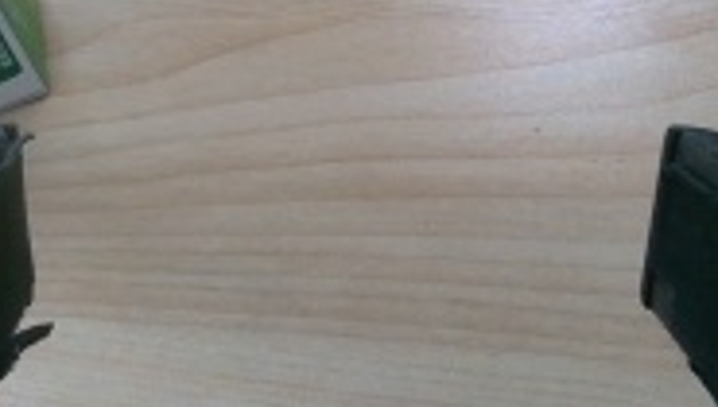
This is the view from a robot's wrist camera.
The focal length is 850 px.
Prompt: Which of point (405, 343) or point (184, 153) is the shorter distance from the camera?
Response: Point (405, 343)

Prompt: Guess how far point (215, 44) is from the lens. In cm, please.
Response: Approx. 19.5 cm

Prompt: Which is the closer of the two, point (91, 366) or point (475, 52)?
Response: Point (91, 366)

